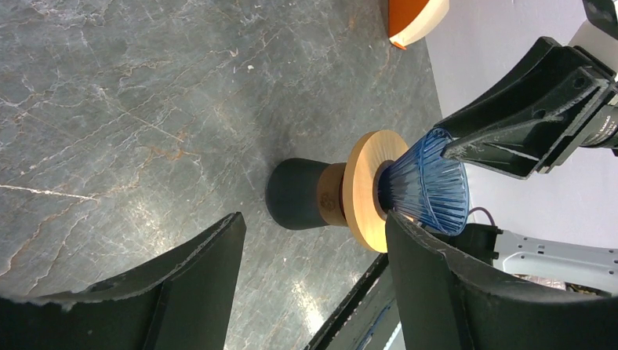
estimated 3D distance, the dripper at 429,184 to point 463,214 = 38 mm
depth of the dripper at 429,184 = 268 mm
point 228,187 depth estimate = 369 mm
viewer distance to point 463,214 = 268 mm
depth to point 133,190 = 299 mm
